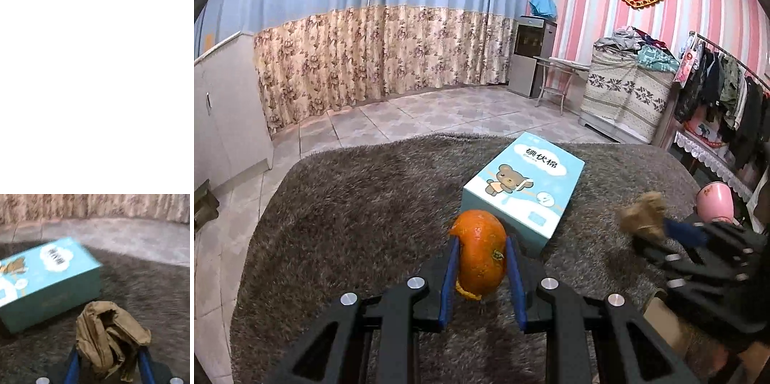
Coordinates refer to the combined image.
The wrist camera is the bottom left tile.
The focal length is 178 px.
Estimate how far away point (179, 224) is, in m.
2.376
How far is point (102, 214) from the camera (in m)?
2.056
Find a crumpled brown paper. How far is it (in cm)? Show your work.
Position in the image: (111, 338)
Endpoints: (92, 367), (129, 313)
Span in the image = sqrt((129 - 92)**2 + (367 - 313)**2) = 65 px
Real span ~ 3.9 cm
Distance from the camera = focal length * real span / span in the image = 178 * 3.9 / 65 = 10.7 cm
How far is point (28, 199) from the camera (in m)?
1.593
